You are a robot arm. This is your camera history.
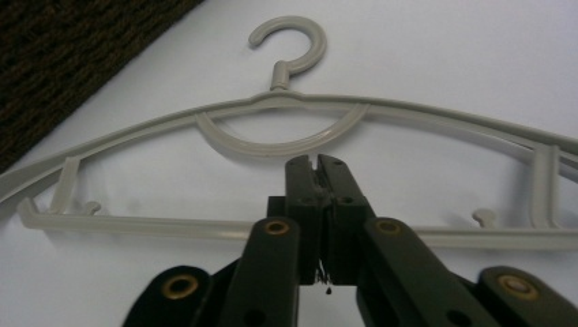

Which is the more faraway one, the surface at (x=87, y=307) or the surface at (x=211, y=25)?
the surface at (x=211, y=25)
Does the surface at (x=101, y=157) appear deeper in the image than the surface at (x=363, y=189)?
yep
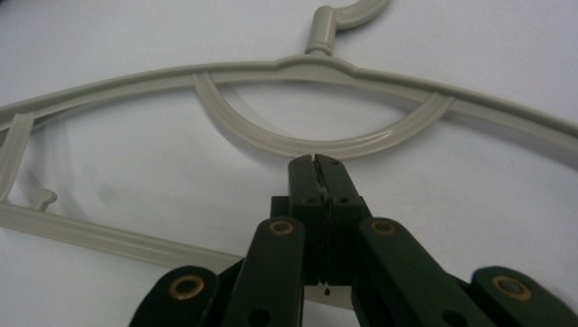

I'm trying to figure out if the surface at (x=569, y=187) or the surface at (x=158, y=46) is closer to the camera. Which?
the surface at (x=569, y=187)
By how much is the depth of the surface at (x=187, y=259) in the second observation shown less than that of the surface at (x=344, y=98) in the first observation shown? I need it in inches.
3.0 in
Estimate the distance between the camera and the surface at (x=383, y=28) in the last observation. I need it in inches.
6.0 in
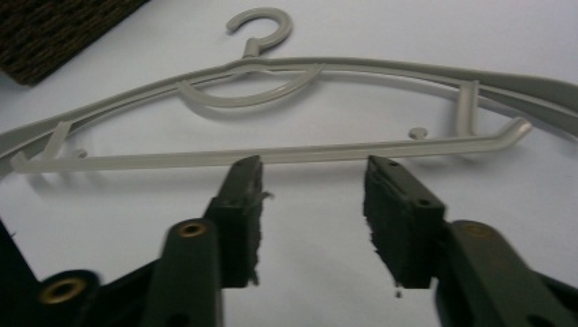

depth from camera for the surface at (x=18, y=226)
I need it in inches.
8.4 in
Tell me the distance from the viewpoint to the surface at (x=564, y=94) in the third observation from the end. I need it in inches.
7.4 in
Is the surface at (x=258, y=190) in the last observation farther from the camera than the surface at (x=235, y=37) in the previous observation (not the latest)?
nope
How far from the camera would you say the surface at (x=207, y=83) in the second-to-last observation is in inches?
6.0 in
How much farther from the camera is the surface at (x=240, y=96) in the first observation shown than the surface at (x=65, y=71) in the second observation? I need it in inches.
2.0 in
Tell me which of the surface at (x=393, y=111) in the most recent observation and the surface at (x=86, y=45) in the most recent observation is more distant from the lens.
the surface at (x=86, y=45) in the most recent observation
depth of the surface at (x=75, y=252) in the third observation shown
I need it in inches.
7.7 in
